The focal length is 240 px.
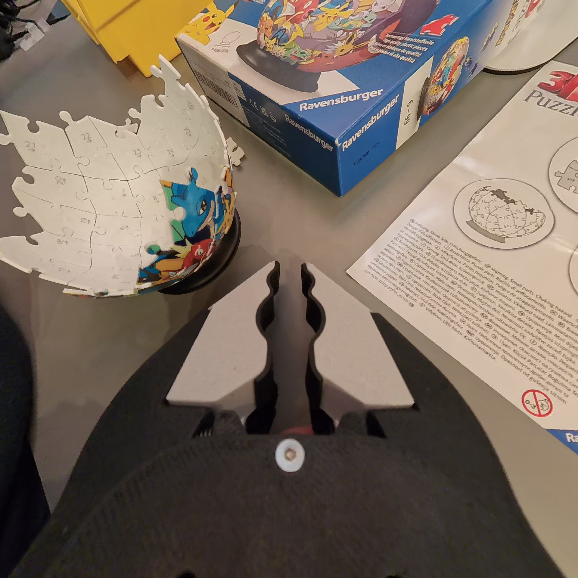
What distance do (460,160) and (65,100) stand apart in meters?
0.451

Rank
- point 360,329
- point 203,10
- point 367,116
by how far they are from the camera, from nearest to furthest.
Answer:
1. point 360,329
2. point 367,116
3. point 203,10

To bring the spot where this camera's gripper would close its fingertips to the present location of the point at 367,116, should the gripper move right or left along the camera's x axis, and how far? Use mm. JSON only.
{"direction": "right", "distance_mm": 42}

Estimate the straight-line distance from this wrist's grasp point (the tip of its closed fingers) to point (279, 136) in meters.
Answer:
0.101

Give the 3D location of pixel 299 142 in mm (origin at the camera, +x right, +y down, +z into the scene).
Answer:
(7, -97, 161)

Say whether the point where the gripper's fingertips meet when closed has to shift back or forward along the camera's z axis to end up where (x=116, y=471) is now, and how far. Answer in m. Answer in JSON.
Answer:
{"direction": "back", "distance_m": 0.102}

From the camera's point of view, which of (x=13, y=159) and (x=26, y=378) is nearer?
(x=26, y=378)

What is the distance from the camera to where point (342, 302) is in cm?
10.0

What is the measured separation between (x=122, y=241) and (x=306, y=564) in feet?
0.674

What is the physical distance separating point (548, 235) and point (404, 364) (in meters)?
0.138

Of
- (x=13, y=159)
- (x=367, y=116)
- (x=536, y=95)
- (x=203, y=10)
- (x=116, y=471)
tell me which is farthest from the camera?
(x=13, y=159)

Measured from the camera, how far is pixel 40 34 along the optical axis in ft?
1.304

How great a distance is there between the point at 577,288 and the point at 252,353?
0.170m

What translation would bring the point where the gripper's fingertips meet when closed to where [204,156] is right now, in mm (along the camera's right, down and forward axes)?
(-59, -76, 15)

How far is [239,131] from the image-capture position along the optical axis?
21.9 cm

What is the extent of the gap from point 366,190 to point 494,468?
0.162m

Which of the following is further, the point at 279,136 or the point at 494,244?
the point at 279,136

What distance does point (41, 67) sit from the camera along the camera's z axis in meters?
0.356

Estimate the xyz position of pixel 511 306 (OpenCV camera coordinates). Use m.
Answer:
(0.120, 0.009, 0.130)

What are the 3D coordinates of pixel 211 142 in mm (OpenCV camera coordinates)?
(-48, -92, 152)

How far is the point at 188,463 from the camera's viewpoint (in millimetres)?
48

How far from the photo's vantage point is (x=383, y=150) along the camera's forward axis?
0.163m

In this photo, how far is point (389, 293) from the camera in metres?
0.147

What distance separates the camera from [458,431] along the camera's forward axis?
2.27 inches

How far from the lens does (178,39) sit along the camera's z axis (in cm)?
19.7

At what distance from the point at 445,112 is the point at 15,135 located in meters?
0.275

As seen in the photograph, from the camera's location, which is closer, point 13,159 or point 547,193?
point 547,193
